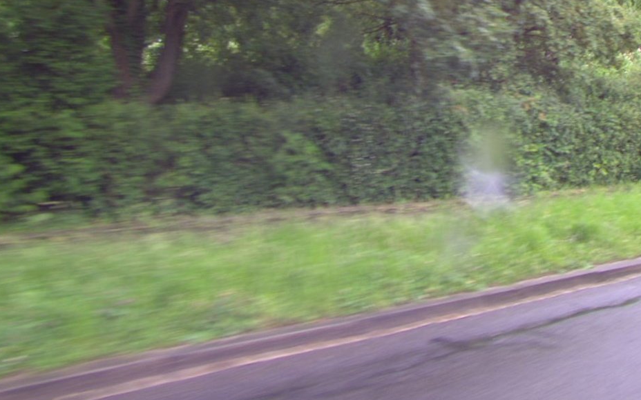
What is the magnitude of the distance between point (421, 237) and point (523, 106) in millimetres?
7821

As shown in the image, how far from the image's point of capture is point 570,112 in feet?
50.2

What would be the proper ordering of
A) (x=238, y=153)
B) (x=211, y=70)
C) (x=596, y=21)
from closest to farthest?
(x=238, y=153) → (x=211, y=70) → (x=596, y=21)

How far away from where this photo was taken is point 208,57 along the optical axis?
16.0m

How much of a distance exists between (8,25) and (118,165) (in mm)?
2048

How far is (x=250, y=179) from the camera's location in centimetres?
1039

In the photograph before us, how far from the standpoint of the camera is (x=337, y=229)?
23.7 feet

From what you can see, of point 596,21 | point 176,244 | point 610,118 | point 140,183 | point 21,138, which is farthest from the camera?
point 610,118

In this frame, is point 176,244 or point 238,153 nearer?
point 176,244

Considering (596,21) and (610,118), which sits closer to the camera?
(596,21)

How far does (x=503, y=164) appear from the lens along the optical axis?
45.4 ft

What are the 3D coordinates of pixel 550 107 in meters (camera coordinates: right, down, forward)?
(5.14, -1.98, 14.73)

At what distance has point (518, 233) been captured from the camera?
7654 mm

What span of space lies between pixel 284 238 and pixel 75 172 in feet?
11.6

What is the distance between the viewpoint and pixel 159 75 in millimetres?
12053

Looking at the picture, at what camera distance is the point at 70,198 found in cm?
1003

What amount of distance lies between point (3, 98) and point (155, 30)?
143 inches

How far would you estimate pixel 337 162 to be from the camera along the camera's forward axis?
11241 millimetres

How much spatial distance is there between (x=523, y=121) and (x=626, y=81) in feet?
18.3

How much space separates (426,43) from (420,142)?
3.89 metres

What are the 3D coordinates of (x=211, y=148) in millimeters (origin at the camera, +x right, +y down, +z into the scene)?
(-1516, -711, 9876)

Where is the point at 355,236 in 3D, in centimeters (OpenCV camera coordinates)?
(37, 35, 708)
